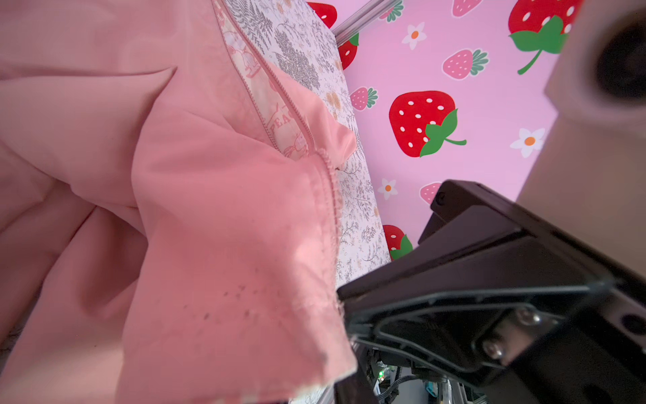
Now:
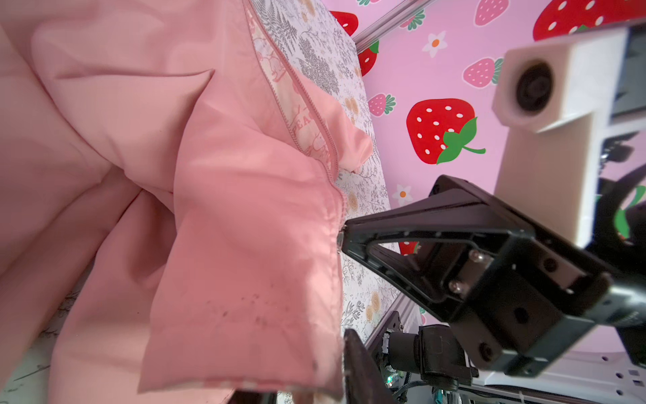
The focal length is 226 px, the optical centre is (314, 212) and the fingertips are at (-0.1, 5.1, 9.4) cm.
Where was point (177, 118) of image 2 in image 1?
[131, 122]
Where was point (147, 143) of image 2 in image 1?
[95, 152]
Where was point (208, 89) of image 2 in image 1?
[169, 88]
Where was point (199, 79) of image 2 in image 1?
[159, 78]
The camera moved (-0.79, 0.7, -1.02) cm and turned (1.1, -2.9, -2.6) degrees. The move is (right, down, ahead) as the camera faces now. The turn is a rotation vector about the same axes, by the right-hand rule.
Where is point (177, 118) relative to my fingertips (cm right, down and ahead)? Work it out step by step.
Same point in image 1: (131, 122)
Lens distortion: small
With the camera's turn undone = (131, 122) rotated by (-1.1, 2.9, 2.6) degrees = (154, 123)
Parallax in x = 154 − 177 = -23 px
Pixels from centre = 154 − 314 = -160 px
Depth = (focal length × move right − pixels from centre × move ahead) / parallax = (226 × (-0.79) − (-160) × (-1.02)) / (-23) = (-178.54 − 163.2) / (-23) = -341.74 / (-23) = 14.9 cm
Right of the camera ≈ -9.0 cm
Down from the camera ≈ -5.8 cm
From the fingertips = (right, down, depth) − fingertips = (-9.0, -5.8, 14.9) − (-0.1, 5.1, 9.4) = (-8.9, -10.9, 5.5) cm
Would the fingertips close on that exact spot? no
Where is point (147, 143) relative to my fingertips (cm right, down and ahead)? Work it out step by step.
Same point in image 1: (95, 152)
Lens distortion: small
With the camera's turn undone = (95, 152) rotated by (-1.1, 2.9, 2.6) degrees = (120, 150)
Parallax in x = 120 − 147 = -27 px
Pixels from centre = 120 − 314 = -194 px
Depth = (focal length × move right − pixels from centre × move ahead) / parallax = (226 × (-0.79) − (-194) × (-1.02)) / (-27) = (-178.54 − 197.88) / (-27) = -376.42 / (-27) = 13.9 cm
Right of the camera ≈ -10.2 cm
Down from the camera ≈ -4.0 cm
From the fingertips = (right, down, depth) − fingertips = (-10.2, -4.0, 13.9) − (-0.1, 5.1, 9.4) = (-10.1, -9.1, 4.5) cm
Would the fingertips close on that exact spot? no
